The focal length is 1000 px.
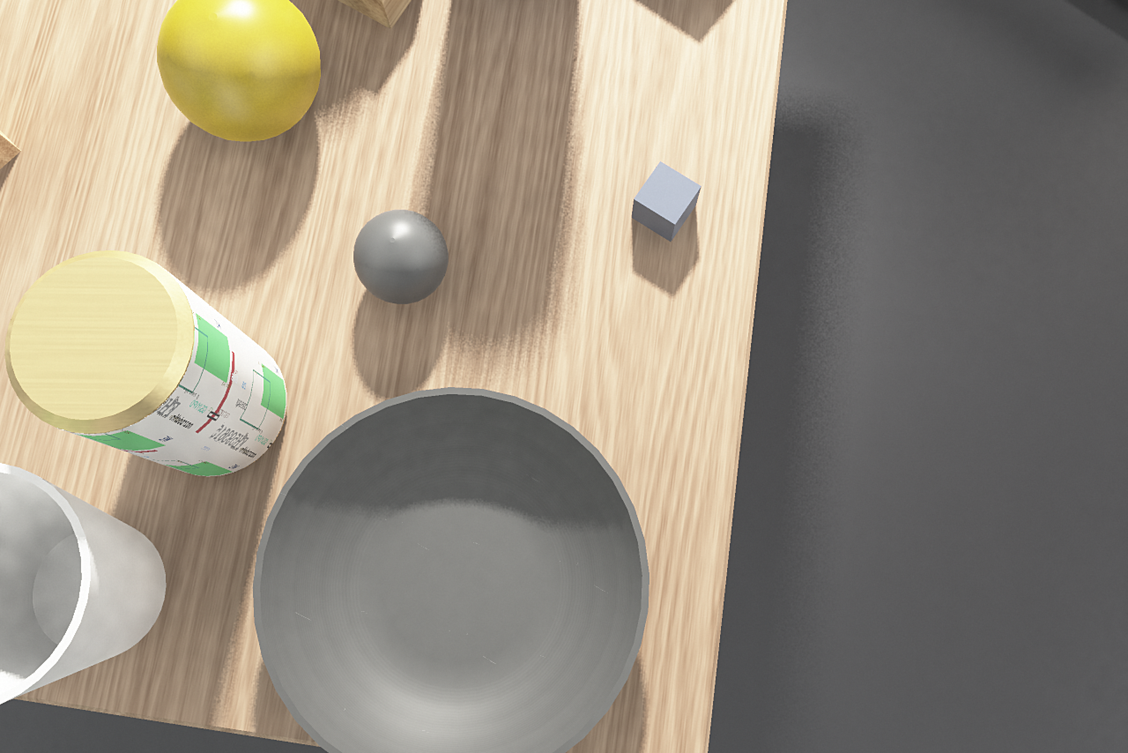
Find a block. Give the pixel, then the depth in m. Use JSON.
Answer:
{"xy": [665, 201], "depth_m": 0.459}

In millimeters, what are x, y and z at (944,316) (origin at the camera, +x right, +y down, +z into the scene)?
(527, -82, 1391)

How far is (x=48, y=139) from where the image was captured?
1.628ft

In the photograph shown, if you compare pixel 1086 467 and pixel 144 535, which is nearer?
pixel 144 535

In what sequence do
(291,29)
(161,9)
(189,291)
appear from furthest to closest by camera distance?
1. (161,9)
2. (291,29)
3. (189,291)

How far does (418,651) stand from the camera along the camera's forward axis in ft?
1.42

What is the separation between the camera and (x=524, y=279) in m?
0.47

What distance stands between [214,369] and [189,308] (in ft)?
0.09

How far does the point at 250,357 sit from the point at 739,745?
1.04 meters

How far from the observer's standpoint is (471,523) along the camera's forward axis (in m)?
0.45

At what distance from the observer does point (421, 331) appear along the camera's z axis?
0.47 metres

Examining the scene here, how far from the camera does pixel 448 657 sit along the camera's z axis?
0.43 meters

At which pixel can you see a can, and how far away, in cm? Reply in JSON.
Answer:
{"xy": [143, 366], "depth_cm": 34.3}

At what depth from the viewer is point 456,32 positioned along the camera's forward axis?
50.6 cm

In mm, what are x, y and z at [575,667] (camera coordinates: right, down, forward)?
(5, 122, 422)

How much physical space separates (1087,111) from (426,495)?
137.3cm

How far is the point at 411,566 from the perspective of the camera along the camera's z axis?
1.451 ft

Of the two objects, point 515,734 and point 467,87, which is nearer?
point 515,734

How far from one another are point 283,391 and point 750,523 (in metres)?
0.97
